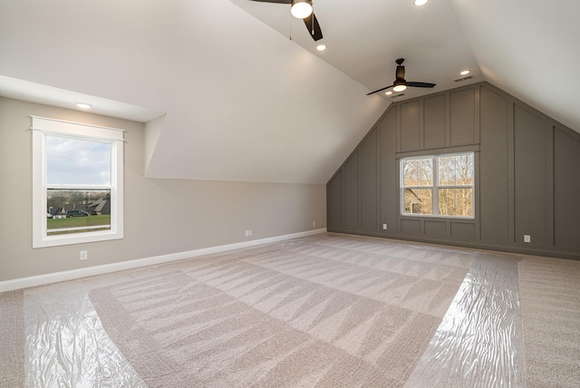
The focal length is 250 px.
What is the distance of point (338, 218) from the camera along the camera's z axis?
727cm

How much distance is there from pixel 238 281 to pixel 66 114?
10.7 ft

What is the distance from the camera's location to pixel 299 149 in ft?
18.4

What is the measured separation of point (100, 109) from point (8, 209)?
63.5 inches

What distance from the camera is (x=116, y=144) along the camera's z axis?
12.5 ft

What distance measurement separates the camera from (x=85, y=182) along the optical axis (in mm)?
3664

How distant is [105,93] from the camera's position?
9.88 ft

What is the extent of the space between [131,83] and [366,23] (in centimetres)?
299

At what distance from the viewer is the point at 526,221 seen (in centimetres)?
464

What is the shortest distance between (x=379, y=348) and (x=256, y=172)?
4.15 metres

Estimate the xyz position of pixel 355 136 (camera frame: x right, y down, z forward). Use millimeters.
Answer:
(1681, -1472, 6395)

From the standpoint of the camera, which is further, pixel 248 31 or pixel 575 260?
pixel 575 260

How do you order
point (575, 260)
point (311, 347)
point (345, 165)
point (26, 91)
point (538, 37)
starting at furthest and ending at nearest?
point (345, 165) → point (575, 260) → point (26, 91) → point (538, 37) → point (311, 347)

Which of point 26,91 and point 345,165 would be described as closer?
point 26,91

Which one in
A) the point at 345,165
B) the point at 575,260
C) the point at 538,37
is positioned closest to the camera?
the point at 538,37

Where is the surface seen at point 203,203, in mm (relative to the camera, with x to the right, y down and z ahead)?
(-1655, 182, 4781)

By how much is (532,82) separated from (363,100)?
2.69 metres

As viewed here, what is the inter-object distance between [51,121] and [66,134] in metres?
0.22

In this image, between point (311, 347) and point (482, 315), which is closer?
point (311, 347)

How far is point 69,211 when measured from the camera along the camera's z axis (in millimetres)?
3535

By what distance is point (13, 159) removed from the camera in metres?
3.02

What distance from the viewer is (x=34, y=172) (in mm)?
3162

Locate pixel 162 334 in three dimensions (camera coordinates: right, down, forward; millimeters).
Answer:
(-1053, 1165, 2066)
